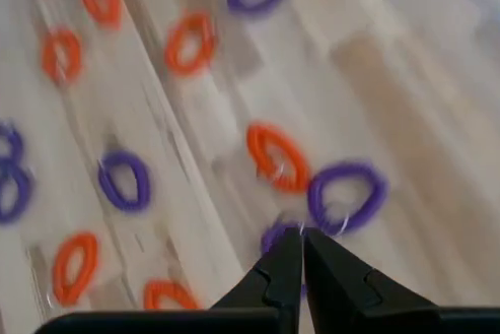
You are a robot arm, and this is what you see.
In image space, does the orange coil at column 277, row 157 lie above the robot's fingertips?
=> yes
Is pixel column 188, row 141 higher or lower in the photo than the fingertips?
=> higher
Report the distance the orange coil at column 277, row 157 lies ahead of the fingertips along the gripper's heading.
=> 14.3 centimetres
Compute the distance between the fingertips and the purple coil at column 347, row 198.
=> 12.7 centimetres
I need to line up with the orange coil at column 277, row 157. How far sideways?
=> left by 0.8 centimetres
